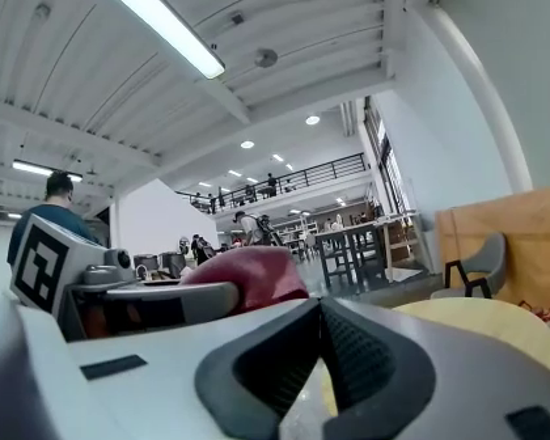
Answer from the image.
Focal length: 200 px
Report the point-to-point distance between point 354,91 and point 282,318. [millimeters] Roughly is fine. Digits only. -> 2690
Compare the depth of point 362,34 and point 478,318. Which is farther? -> point 362,34
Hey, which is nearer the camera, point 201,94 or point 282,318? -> point 282,318
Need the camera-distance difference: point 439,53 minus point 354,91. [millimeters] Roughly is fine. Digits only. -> -1206
